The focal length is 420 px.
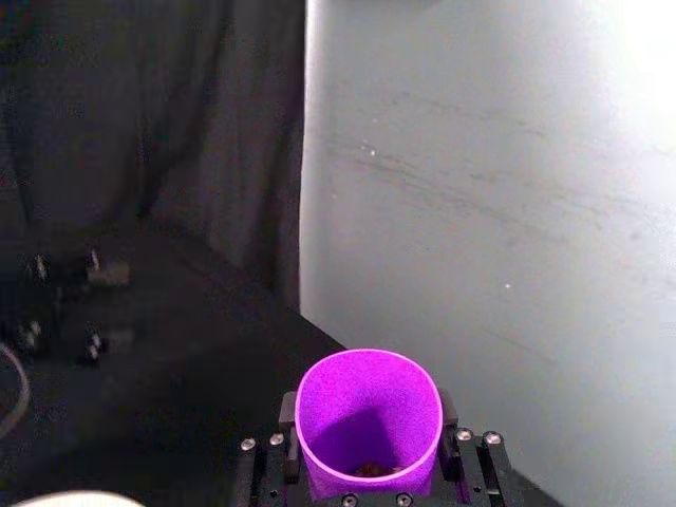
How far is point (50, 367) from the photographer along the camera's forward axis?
429mm

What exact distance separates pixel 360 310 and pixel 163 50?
24.67 inches

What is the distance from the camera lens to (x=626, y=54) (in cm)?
50.1

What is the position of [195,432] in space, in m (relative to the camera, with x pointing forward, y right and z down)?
(0.384, -0.131, 0.166)

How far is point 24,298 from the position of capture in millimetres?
327

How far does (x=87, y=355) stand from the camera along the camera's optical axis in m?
0.321

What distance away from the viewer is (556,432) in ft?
2.168

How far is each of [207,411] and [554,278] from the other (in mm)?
508

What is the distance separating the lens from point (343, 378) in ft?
0.530

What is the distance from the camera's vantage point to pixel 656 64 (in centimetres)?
48.4

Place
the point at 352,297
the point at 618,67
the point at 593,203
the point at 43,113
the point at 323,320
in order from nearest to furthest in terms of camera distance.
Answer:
the point at 618,67 → the point at 593,203 → the point at 43,113 → the point at 352,297 → the point at 323,320

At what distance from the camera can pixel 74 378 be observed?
0.421m

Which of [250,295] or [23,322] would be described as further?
[250,295]

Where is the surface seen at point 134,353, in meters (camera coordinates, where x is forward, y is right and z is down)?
(0.467, -0.229, 0.112)

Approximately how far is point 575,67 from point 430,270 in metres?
0.383

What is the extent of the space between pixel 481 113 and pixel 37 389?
665mm

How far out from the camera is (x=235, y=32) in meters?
0.776

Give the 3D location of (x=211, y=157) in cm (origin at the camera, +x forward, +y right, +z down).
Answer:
(85.4, -25.8, -19.8)

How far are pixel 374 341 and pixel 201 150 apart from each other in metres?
0.542

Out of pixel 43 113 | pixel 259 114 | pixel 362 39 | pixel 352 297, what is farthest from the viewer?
pixel 352 297

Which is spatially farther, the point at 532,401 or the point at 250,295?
the point at 532,401

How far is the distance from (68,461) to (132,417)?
5.9cm
